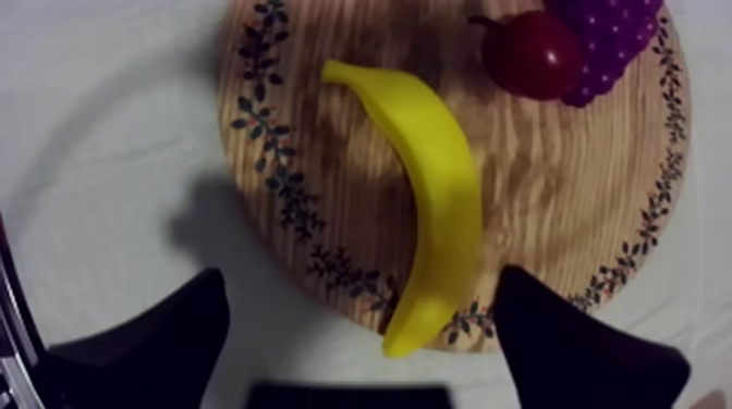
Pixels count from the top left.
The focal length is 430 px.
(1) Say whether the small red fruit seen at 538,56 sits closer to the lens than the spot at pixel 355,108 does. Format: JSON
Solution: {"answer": true}
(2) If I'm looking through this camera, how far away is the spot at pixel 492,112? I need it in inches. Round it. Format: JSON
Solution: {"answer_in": 9}
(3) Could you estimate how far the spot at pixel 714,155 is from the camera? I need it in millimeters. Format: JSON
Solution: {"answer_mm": 260}
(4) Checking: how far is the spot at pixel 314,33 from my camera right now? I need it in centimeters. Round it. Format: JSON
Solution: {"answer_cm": 20}
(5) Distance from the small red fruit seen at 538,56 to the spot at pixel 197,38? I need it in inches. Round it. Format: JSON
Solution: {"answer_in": 7}
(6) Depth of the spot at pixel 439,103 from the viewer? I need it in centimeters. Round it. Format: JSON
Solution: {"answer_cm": 19}
